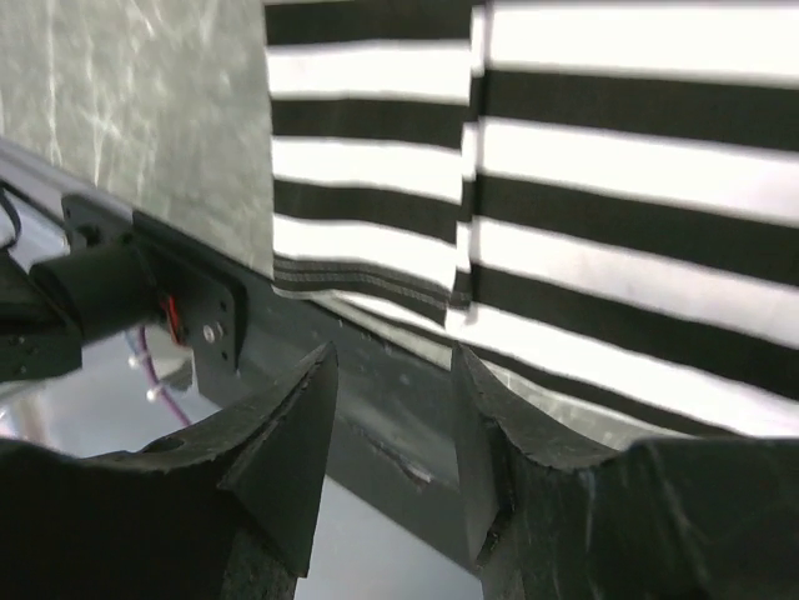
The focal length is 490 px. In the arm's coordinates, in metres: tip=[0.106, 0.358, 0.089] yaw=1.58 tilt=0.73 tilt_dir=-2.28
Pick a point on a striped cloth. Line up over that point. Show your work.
Striped cloth: at (553, 186)
Spot straight below the gripper: (502, 279)
Gap right in the image ≈ 0.017 m
Gap up in the image ≈ 0.041 m
Image right, in the arm's axes = (cos(yaw), sin(yaw)) = (cos(1.58), sin(1.58)) = (-0.009, 1.000)
Image up, in the arm's axes = (-sin(yaw), cos(yaw)) = (-1.000, -0.009)
Move = gap right × image right + gap up × image up = 0.017 × (-0.009, 1.000) + 0.041 × (-1.000, -0.009) = (-0.041, 0.017) m
Target = tip + move = (0.106, 0.358) + (-0.041, 0.017) = (0.065, 0.375) m
Length of the move = √((-0.041)² + 0.017²) = 0.044 m
Lined up to begin with (within 0.02 m)? 0.044 ≥ 0.02, so no
